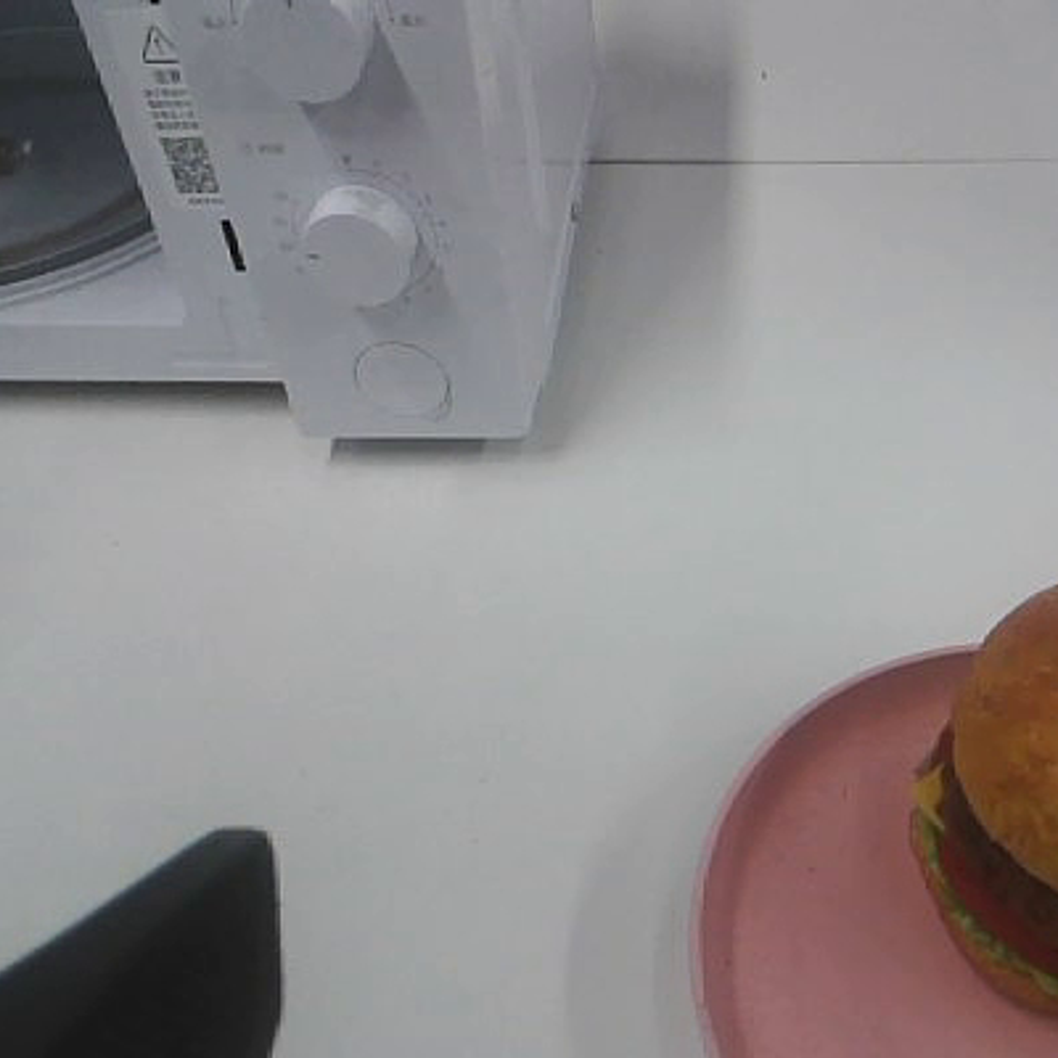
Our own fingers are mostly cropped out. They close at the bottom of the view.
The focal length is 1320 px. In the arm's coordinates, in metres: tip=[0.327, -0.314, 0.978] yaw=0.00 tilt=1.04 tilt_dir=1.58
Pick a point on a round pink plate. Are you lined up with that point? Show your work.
Round pink plate: pixel (818, 995)
Going straight down, the gripper lands: below the image
Error right in the image ≈ 0.026 m
Error up in the image ≈ 0.094 m
Image right, in the arm's axes = (cos(yaw), sin(yaw)) = (cos(0.00), sin(0.00)) = (1.000, 0.000)
Image up, in the arm's axes = (-sin(yaw), cos(yaw)) = (0.000, 1.000)
Move = error right × image right + error up × image up = 0.026 × (1.000, 0.000) + 0.094 × (0.000, 1.000) = (0.026, 0.094) m
New position = tip + move = (0.327, -0.314) + (0.026, 0.094) = (0.353, -0.220) m
Length of the move = √(0.026² + 0.094²) = 0.098 m
Lined up (within 0.02 m)? 0.098 ≥ 0.02, so no
